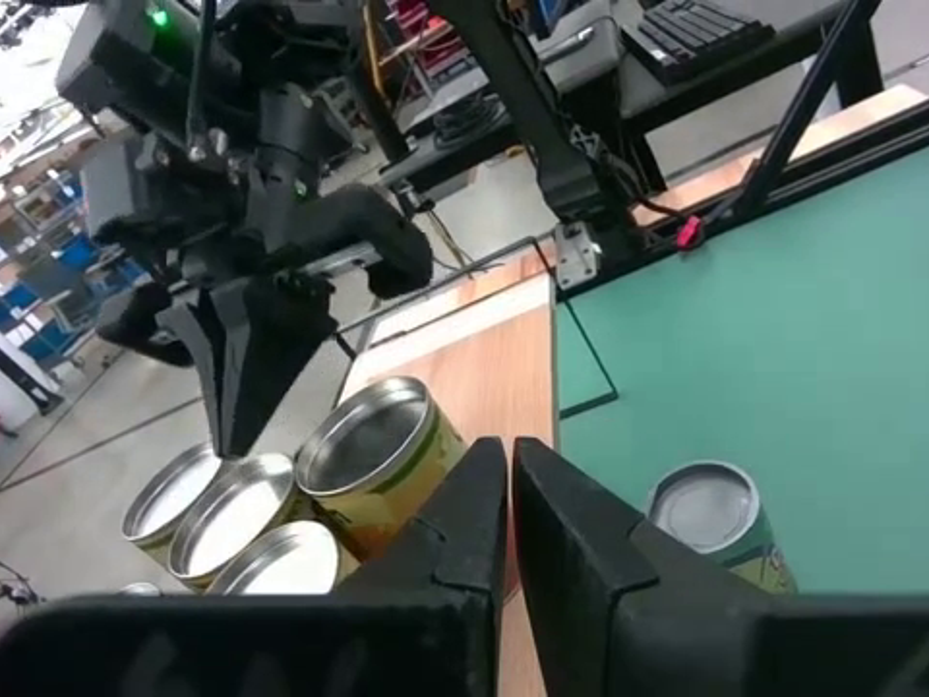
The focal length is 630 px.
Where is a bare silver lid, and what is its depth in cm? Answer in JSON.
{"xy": [705, 496], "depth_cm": 35.6}
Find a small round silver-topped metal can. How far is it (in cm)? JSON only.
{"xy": [297, 562], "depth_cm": 22.3}
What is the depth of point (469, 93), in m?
1.081
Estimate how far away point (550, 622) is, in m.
0.078
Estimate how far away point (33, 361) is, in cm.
532.4
